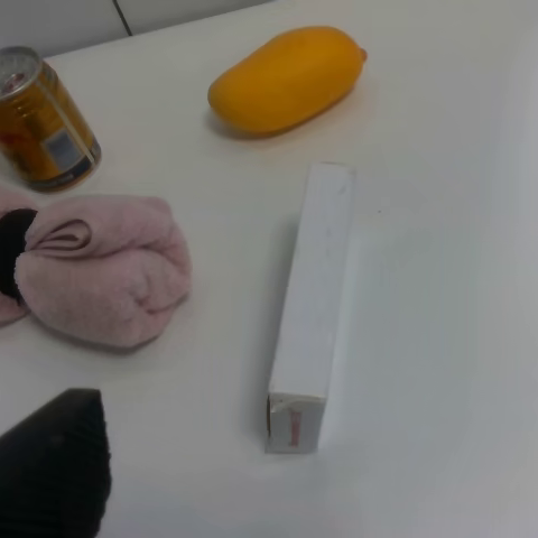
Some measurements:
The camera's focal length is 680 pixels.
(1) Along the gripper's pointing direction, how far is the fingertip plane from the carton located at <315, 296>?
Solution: 22.8 cm.
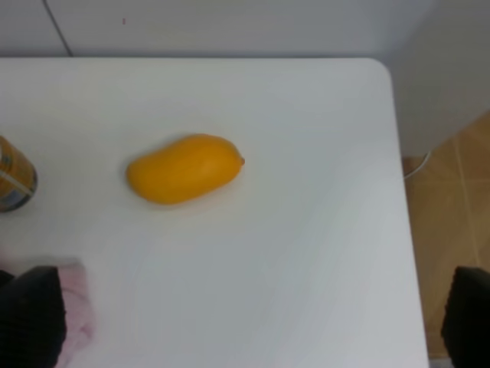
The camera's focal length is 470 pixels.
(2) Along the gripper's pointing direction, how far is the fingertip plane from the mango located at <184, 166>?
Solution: 35.1 cm.
